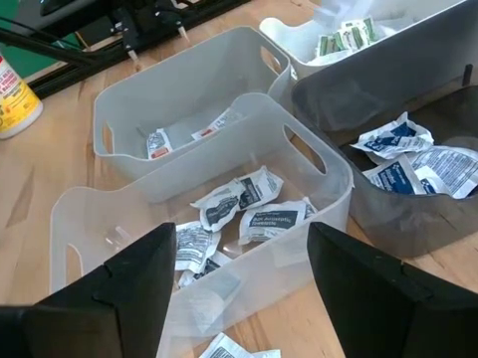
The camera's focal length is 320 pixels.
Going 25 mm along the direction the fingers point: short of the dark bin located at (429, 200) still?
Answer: yep
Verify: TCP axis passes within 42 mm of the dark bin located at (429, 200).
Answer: nope
